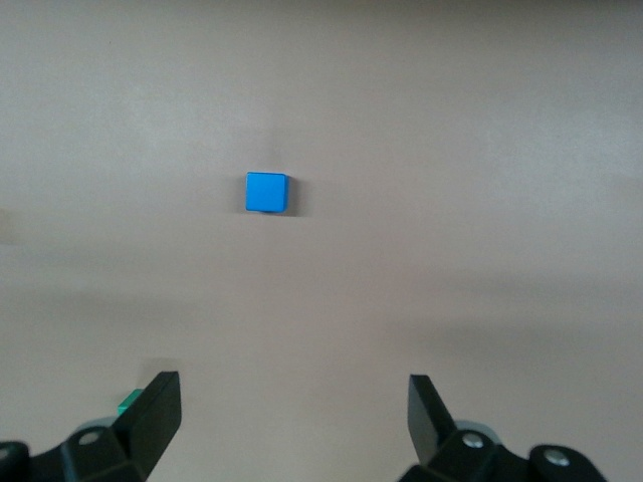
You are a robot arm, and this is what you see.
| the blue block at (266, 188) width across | 5.2 centimetres |
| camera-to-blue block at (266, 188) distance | 49.2 centimetres |
